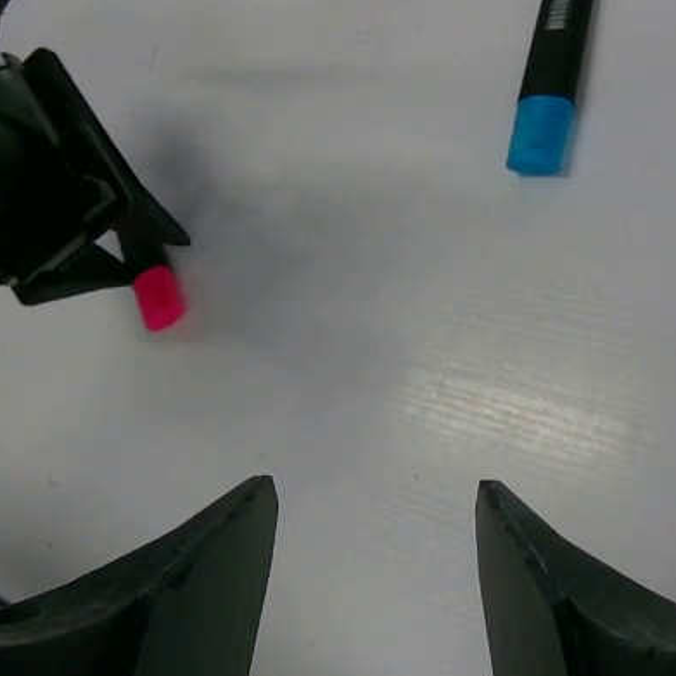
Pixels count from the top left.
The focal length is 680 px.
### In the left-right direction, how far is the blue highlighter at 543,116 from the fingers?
Right 7.1cm

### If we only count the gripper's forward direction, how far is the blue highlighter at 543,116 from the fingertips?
22.4cm

